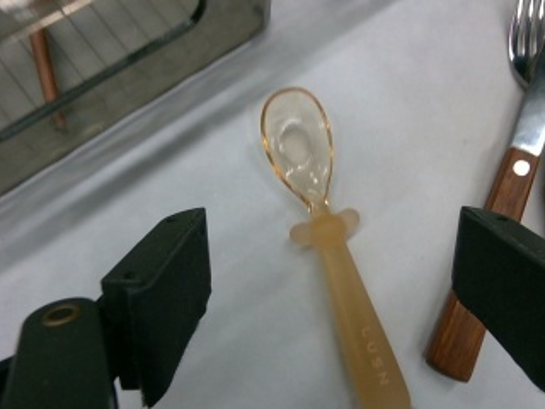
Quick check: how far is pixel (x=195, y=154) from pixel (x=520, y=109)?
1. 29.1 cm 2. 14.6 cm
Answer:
2
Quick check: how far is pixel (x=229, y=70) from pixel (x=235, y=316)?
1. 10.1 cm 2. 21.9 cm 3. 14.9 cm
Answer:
1
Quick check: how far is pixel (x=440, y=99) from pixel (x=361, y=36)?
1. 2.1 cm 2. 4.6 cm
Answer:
2
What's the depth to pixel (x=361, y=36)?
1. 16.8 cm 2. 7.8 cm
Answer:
1
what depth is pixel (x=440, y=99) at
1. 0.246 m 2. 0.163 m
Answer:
2
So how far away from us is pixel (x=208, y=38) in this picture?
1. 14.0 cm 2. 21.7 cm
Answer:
1
